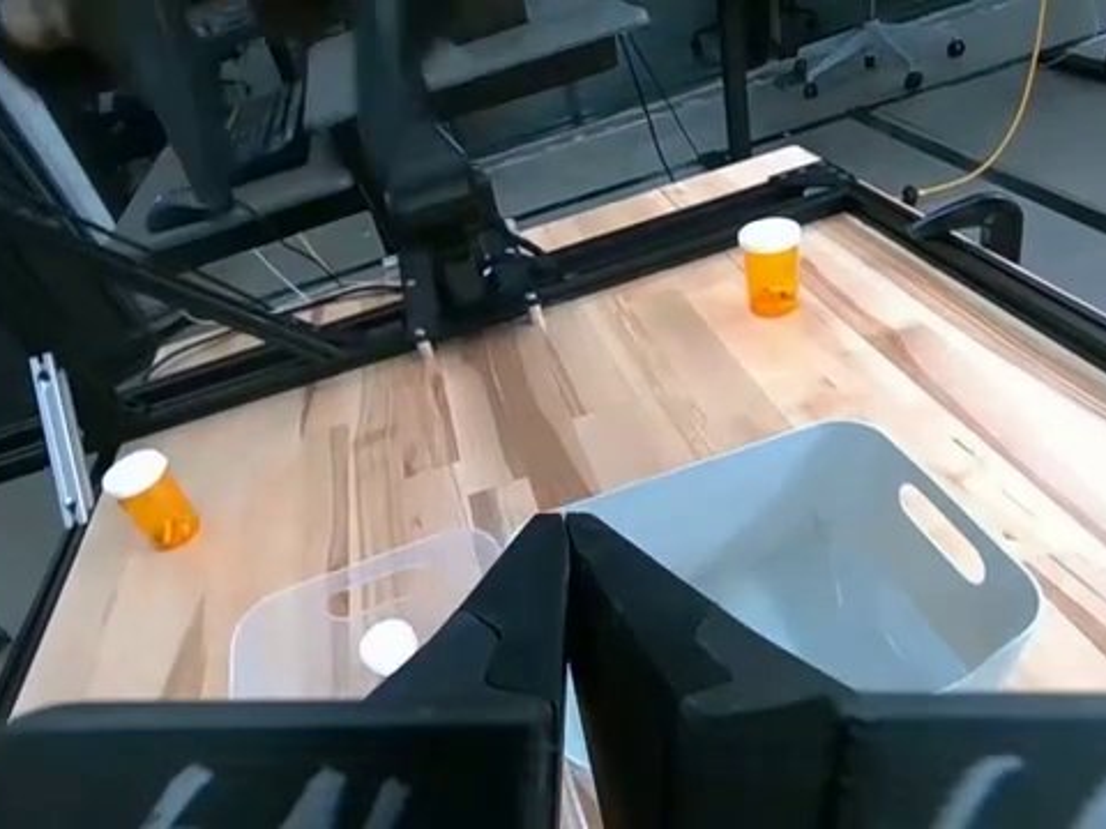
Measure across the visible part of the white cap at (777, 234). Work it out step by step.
Real size ≈ 4.6 cm
Opposite edges: (738, 234), (800, 234)
Apparent size = 800 - 738 = 62 px
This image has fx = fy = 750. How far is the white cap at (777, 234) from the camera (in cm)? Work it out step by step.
Depth = focal length * real size / apparent size = 750 * 4.6 / 62 = 55.6 cm
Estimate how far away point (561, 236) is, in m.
0.815
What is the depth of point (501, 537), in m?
0.482
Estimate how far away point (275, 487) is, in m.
0.587
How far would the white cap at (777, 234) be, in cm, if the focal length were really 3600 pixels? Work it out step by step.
Depth = focal length * real size / apparent size = 3600 * 4.6 / 62 = 267.1 cm
